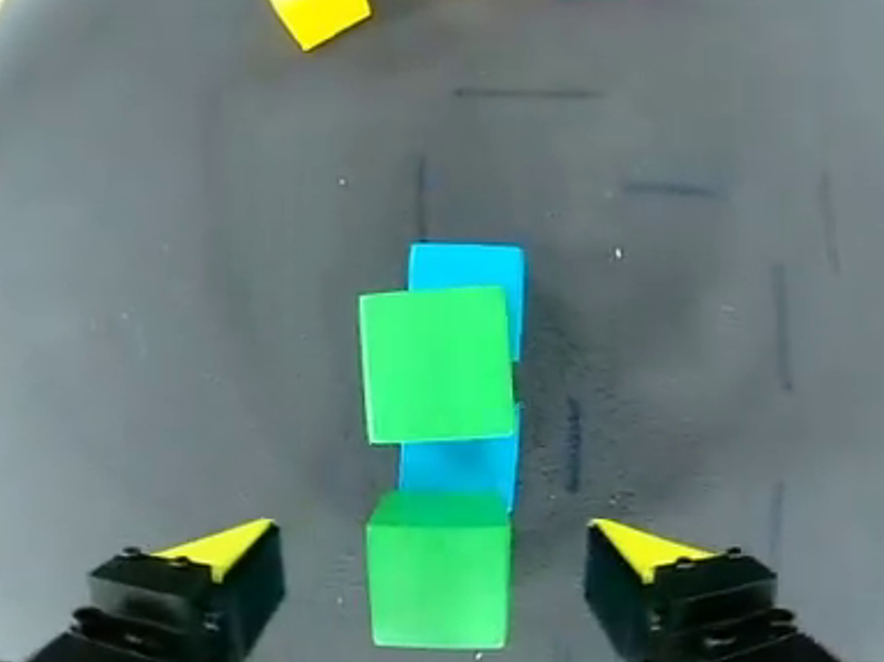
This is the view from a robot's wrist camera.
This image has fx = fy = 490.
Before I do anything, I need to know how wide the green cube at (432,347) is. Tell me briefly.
To grasp the green cube at (432,347), the gripper must open about 1.1 inches.
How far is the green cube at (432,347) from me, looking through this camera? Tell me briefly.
Relative to the camera, the green cube at (432,347) sits at a depth of 3.7 inches.
